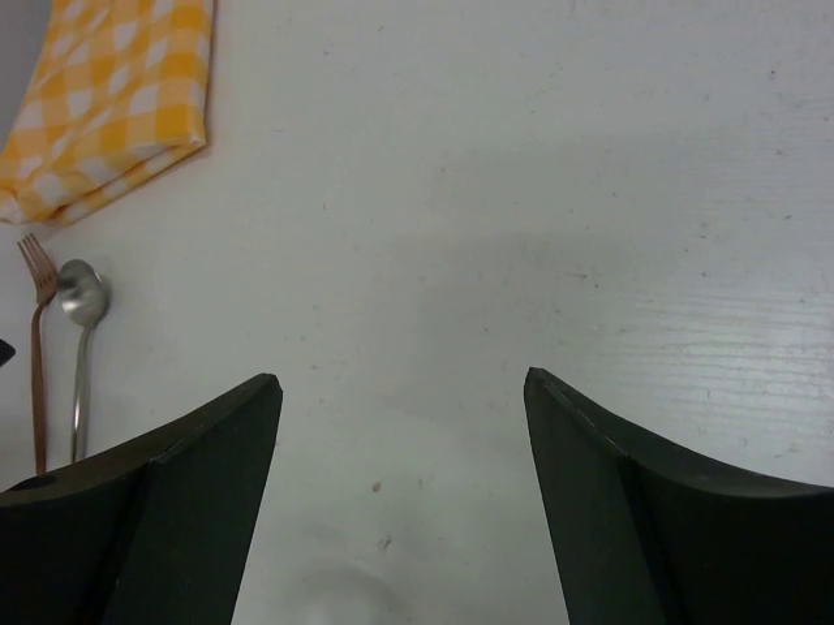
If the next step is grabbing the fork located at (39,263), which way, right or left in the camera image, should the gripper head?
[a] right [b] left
[b] left
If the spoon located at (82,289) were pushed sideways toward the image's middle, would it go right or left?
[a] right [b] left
[a] right
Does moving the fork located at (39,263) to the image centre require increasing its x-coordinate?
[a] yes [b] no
[a] yes
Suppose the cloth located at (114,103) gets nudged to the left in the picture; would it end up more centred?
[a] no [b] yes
[a] no
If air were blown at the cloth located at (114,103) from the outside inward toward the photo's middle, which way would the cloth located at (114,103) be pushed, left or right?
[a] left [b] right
[b] right
